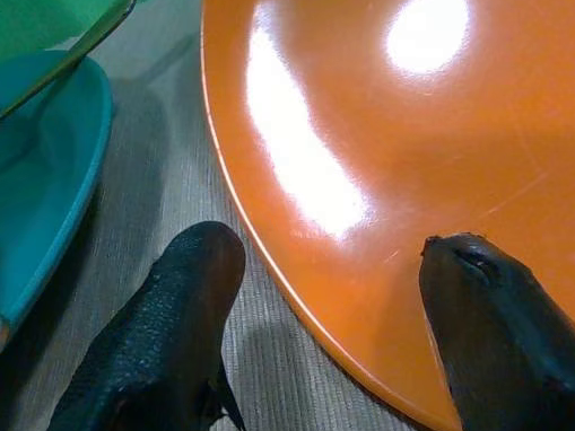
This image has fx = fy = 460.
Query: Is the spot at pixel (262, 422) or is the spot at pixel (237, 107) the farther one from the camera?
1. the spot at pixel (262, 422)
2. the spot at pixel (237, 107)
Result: 2. the spot at pixel (237, 107)
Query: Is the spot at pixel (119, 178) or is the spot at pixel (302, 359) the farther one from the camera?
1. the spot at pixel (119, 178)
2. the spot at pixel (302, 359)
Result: 1. the spot at pixel (119, 178)
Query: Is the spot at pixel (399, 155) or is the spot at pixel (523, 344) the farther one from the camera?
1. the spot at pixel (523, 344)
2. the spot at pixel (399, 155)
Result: 2. the spot at pixel (399, 155)
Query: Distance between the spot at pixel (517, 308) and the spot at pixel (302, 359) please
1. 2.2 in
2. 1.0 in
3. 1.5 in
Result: 1. 2.2 in
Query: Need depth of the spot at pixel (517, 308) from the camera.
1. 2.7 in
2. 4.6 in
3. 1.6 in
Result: 1. 2.7 in
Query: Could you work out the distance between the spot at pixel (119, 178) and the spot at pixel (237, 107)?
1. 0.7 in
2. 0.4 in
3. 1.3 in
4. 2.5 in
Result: 4. 2.5 in
